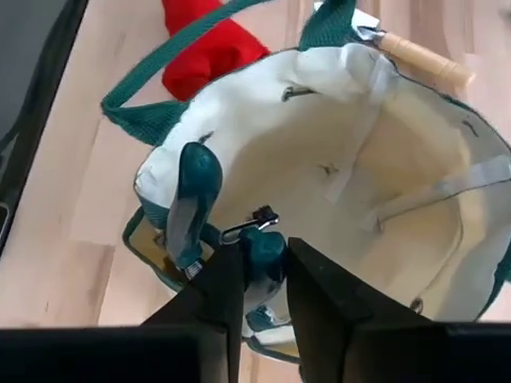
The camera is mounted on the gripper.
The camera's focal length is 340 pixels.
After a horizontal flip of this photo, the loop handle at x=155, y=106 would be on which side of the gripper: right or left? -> Right.
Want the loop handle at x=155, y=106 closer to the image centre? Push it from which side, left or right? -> Left.
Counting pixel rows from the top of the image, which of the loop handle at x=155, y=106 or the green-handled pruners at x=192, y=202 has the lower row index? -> The loop handle.
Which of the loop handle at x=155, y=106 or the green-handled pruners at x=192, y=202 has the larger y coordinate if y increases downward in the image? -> The green-handled pruners.
